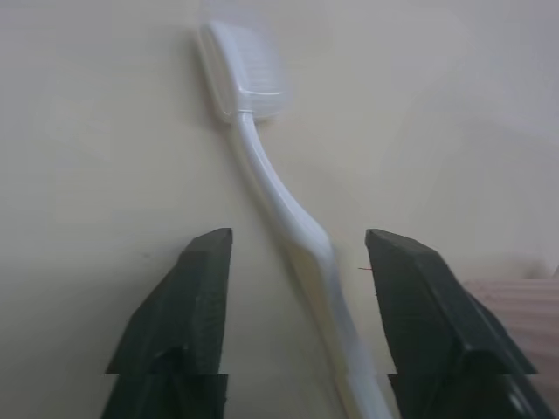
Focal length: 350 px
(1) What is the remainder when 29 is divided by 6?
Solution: The remainder is 5
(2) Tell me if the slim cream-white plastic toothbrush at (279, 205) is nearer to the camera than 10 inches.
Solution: yep
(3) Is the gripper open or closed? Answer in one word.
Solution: Open
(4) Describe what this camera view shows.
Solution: A pale toothbrush with a clear cover over its head lies on a plain light surface. Two dark gripper fingers reach in from the bottom, one on either side of the handle. Something pinkish is partly visible at the right edge.
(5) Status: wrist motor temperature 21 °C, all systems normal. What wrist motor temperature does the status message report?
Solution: 21 °C
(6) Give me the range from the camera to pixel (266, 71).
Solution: 4.8 inches
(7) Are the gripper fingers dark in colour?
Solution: Yes, the gripper fingers are dark.
